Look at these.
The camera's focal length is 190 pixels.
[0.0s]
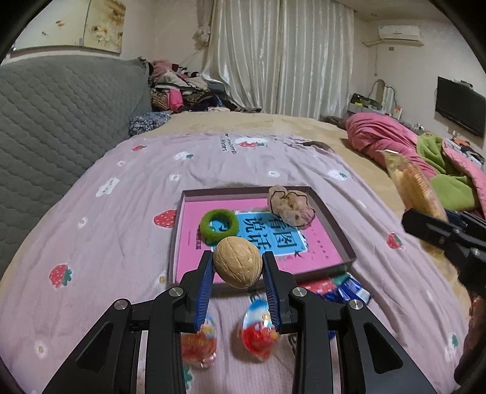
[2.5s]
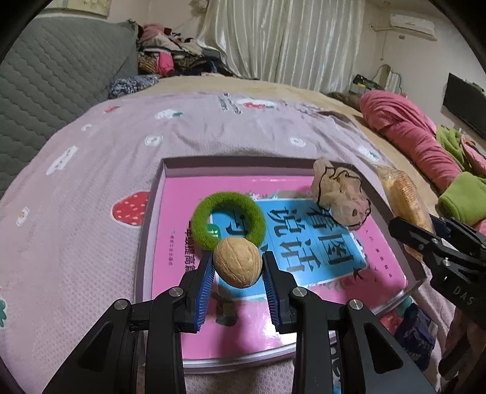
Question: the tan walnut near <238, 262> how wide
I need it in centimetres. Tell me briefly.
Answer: The tan walnut near <238, 262>: about 3.1 cm.

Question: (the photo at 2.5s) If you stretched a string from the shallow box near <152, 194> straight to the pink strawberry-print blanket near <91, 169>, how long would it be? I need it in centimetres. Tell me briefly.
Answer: Around 15.8 cm, point to point.

